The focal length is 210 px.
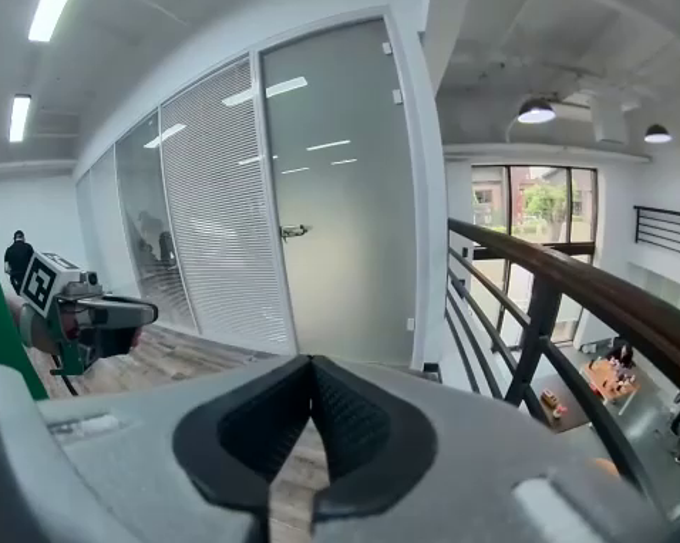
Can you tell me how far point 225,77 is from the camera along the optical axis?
3.410 ft

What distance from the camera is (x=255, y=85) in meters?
1.023

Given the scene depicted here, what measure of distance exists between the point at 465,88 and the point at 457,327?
3.425 metres

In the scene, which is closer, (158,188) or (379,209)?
(379,209)

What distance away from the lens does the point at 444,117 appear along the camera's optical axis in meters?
2.642

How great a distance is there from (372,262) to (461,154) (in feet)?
9.199

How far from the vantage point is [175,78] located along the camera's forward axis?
108.1 centimetres

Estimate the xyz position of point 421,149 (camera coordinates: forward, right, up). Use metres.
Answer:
(0.918, 0.406, 0.571)

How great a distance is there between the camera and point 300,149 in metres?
1.134

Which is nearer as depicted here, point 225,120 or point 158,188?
point 225,120

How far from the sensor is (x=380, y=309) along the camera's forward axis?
131.8 cm

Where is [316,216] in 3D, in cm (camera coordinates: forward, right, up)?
(124.7, -13.7, 32.5)

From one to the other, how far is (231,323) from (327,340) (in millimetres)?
885

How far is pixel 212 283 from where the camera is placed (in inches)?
64.58

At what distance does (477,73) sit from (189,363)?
15.899ft

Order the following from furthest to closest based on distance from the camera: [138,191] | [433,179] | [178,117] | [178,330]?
[178,330], [138,191], [178,117], [433,179]

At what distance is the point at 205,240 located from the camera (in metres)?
1.521

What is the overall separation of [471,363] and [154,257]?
111.42 inches

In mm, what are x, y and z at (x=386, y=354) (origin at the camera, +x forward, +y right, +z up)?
(1412, 312, -556)

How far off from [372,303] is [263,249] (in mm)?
793

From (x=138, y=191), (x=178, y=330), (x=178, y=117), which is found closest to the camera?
(x=178, y=117)

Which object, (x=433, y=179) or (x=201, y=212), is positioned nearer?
(x=433, y=179)

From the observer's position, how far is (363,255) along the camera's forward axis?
1.242 metres
